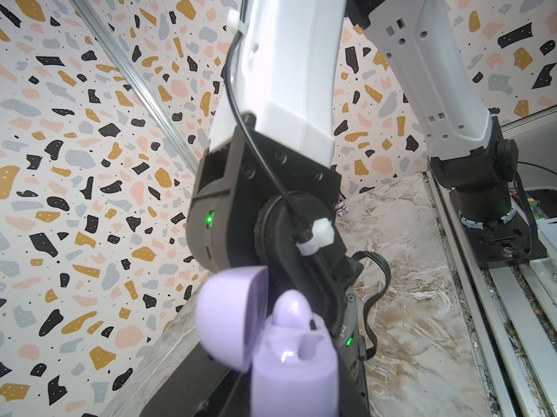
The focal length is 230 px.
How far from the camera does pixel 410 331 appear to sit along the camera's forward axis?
0.945 ft

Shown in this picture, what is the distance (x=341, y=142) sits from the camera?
71.2 centimetres

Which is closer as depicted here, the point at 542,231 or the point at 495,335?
the point at 495,335

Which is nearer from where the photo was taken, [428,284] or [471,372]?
[471,372]

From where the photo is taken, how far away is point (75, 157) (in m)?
0.656

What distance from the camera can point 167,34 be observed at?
0.761 meters

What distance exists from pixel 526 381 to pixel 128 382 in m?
0.727

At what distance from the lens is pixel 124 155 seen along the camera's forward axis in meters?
0.755

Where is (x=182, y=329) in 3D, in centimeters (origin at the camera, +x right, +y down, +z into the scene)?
(-24.6, 29.5, 61.4)

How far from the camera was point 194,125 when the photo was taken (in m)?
0.874

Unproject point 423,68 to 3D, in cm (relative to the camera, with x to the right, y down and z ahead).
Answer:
(14.7, -13.1, 23.4)

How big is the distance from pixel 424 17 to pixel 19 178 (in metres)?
0.793

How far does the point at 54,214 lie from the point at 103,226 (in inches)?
3.89

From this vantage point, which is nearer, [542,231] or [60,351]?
[542,231]

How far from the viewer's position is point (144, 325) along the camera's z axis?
0.660 metres

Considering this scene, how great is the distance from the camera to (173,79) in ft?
2.692

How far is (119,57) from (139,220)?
506 mm
